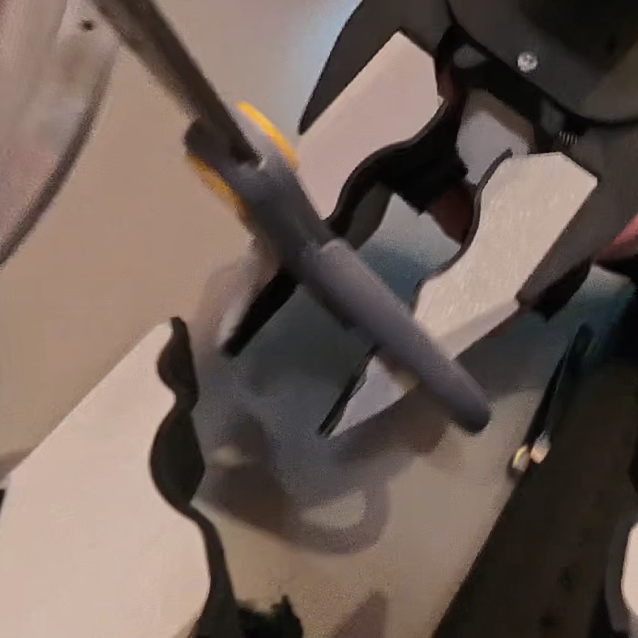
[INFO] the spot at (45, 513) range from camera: 8.7 centimetres
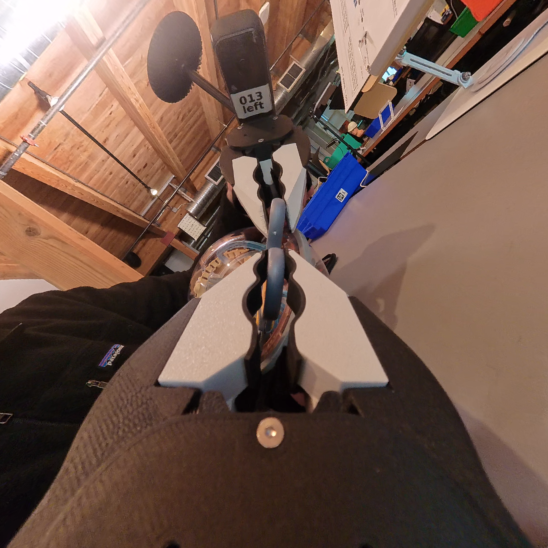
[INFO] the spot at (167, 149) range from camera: 356.1 centimetres
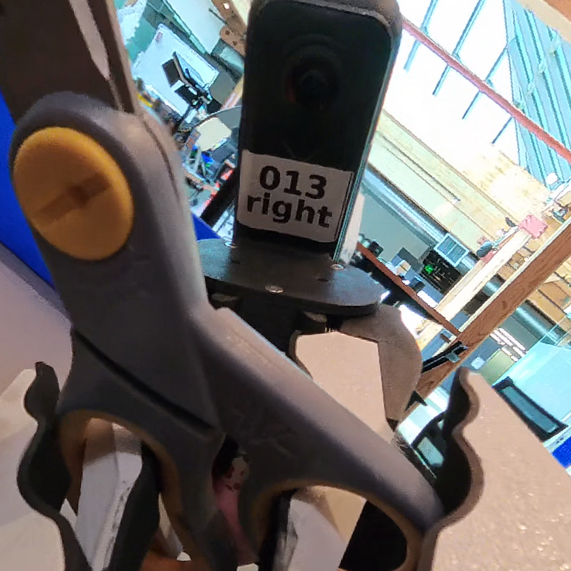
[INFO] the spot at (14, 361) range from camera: 31.7 centimetres
